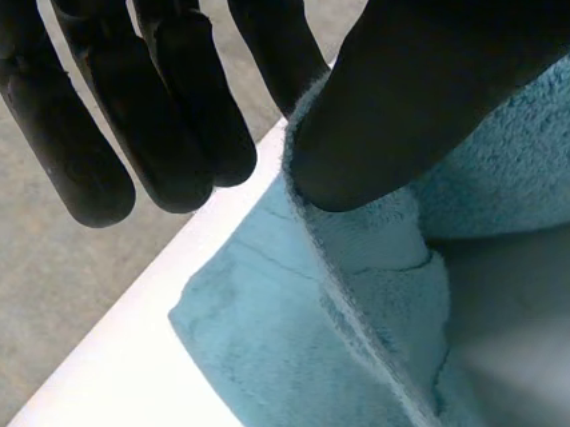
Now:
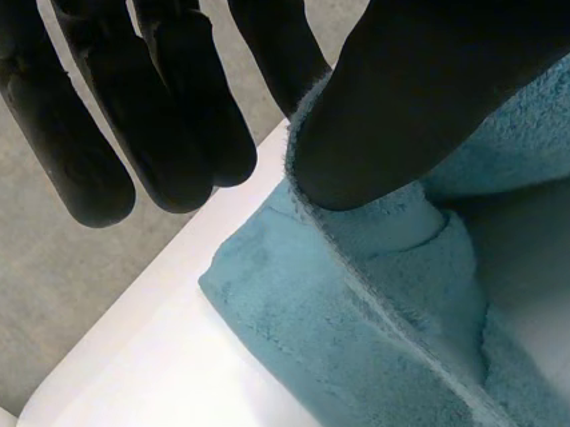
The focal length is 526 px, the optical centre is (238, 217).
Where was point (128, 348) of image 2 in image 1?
[100, 383]
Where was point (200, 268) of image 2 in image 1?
[170, 302]
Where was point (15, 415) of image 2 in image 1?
out of view
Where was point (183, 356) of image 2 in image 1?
[153, 393]
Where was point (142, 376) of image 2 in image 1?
[112, 413]
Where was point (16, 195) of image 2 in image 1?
out of view
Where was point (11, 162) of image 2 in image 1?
out of view
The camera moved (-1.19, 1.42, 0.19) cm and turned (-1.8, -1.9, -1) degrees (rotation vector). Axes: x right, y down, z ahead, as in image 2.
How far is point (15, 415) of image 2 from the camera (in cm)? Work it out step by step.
Match in image 1: out of view, so can't triangulate
Depth by eye ≈ 66.6 cm
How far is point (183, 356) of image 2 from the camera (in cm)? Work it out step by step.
Match in image 1: (153, 393)
Lens distortion: small
Corrected for the turn = (153, 393) rotated by (1.8, 1.9, 1) degrees = (169, 373)
Disparity in y = 373 − 356 = 17 px
Pixels from centre = 373 − 217 = 156 px
Depth = (focal length × move down − pixels from centre × move ahead) ÷ disparity = (526 × 1.42 − 156 × 0.19) ÷ 17 = (746.92 − 29.64) ÷ 17 = 717.28 ÷ 17 = 42.2 cm
